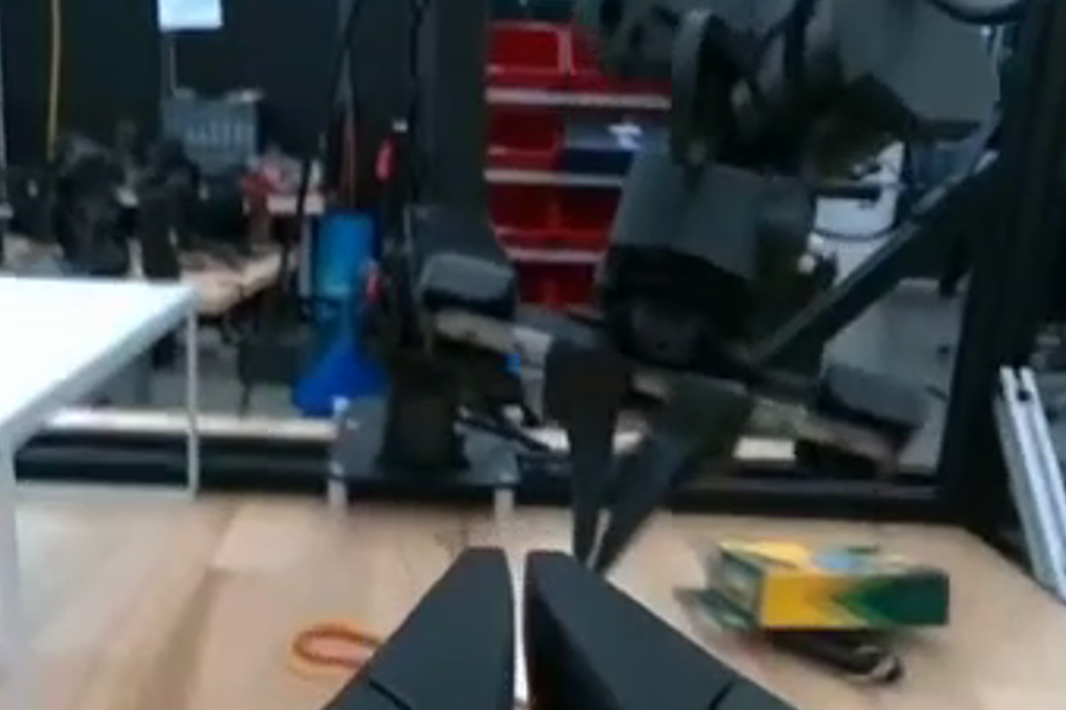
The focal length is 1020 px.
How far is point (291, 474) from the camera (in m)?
0.676
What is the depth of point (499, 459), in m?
0.685
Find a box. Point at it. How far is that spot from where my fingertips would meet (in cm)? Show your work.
Where the fingertips would meet: at (522, 604), depth ≈ 11.0 cm
Box: at (793, 585), depth ≈ 48.9 cm
Forward = object depth - fingertip depth = 48.9 - 11.0 = 37.9 cm
Right of the fingertips ≈ 16.5 cm
Down from the fingertips ≈ 5.8 cm
Total distance = √(forward² + right² + down²) = √(37.9² + 16.5² + 5.8²) = 41.7 cm
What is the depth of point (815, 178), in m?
0.369
